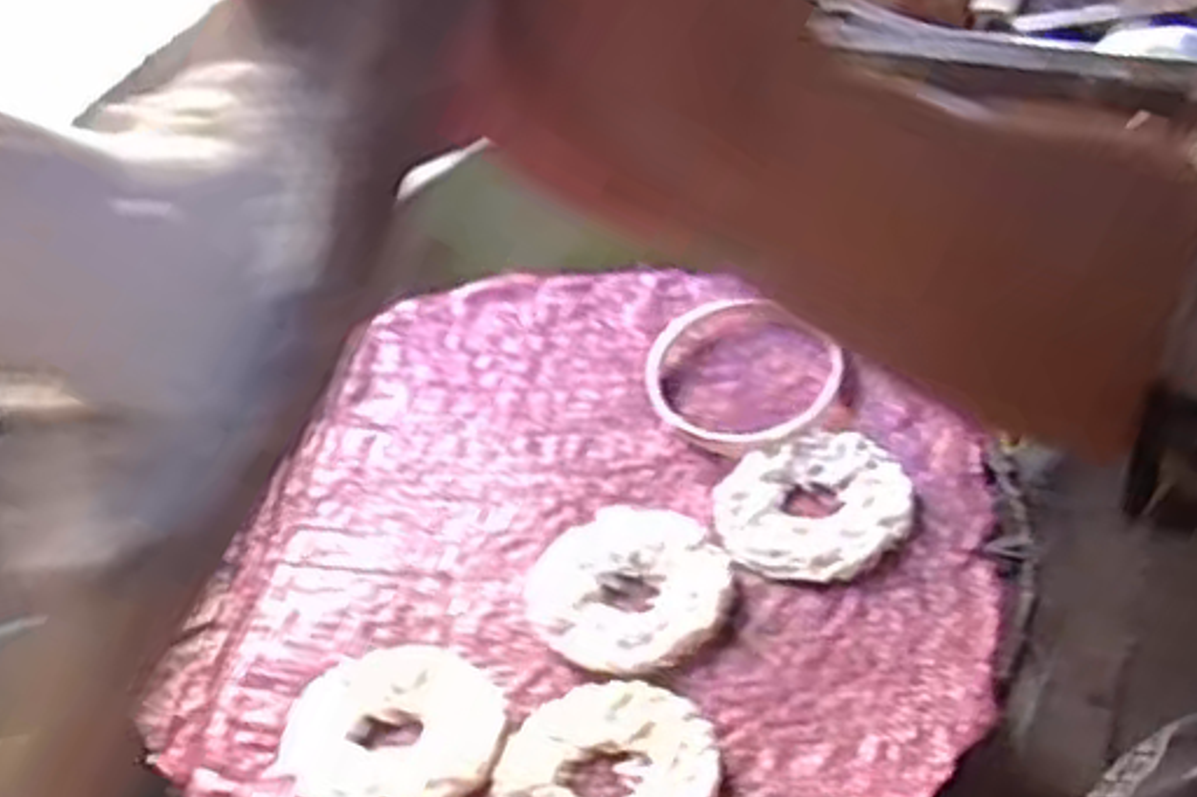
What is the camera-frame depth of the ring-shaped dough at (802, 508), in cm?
58.2
